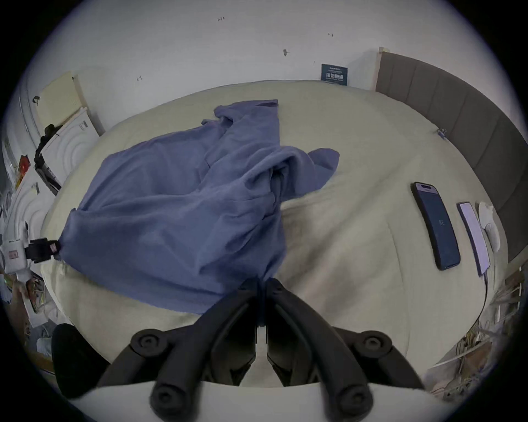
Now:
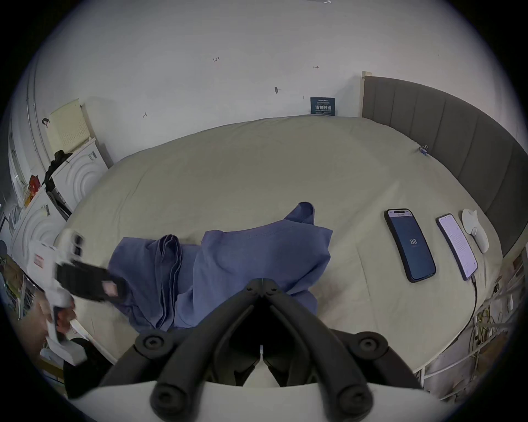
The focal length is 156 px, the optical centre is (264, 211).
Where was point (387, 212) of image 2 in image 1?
[414, 184]
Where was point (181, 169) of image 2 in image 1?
[174, 124]
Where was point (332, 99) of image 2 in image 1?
[345, 69]
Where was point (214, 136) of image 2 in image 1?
[214, 94]
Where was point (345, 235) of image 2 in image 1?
[374, 203]
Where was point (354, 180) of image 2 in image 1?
[376, 144]
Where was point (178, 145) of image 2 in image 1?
[174, 105]
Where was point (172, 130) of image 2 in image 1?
[168, 91]
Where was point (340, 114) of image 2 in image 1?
[352, 85]
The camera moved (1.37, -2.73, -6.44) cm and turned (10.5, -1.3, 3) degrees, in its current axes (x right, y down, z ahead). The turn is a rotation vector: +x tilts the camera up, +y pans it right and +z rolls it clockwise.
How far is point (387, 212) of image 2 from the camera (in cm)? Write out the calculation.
Match in image 1: (414, 184)
Lens distortion: too large to triangulate
Depth ~ 24.3 cm
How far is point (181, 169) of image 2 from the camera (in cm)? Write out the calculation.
Match in image 1: (174, 124)
Lens distortion: too large to triangulate
Depth ~ 48.4 cm
